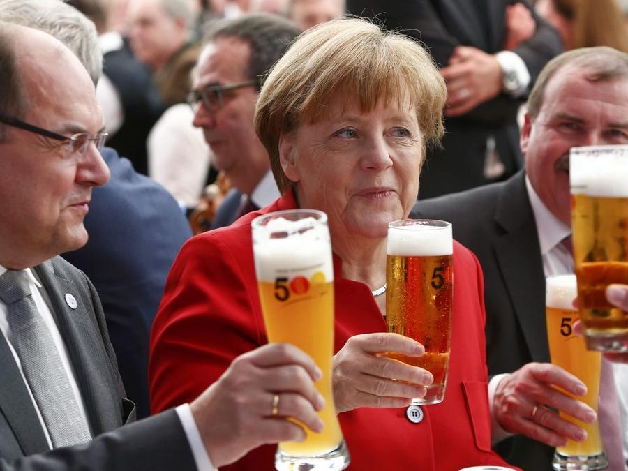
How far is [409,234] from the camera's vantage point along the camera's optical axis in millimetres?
1986

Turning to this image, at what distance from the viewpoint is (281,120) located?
240 cm

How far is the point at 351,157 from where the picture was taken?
2.31m

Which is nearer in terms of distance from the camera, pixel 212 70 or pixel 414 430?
pixel 414 430

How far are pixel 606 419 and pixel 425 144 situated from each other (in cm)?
96

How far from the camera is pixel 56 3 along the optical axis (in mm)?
3457

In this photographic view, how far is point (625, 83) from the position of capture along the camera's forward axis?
10.6 ft

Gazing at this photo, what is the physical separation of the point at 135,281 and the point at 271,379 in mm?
1488

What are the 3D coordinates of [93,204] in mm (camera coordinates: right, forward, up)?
(-645, 3007, 90)

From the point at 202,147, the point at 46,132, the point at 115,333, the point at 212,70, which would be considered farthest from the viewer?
the point at 202,147

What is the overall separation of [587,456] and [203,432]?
3.55ft

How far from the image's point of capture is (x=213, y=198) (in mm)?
4942

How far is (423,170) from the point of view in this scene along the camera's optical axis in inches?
160

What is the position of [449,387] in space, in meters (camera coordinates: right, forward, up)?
(0.31, 2.37, -0.35)

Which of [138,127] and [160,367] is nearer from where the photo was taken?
[160,367]

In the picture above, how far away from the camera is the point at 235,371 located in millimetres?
1611

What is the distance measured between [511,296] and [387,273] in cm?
118

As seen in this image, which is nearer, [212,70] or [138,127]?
[212,70]

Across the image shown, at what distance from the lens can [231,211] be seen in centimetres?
437

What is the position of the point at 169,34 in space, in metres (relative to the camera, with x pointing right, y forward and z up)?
(-1.10, 7.81, 1.53)

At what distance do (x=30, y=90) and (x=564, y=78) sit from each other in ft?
6.04

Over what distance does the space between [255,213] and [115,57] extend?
13.9 feet

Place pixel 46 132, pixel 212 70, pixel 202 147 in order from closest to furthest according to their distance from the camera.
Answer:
1. pixel 46 132
2. pixel 212 70
3. pixel 202 147
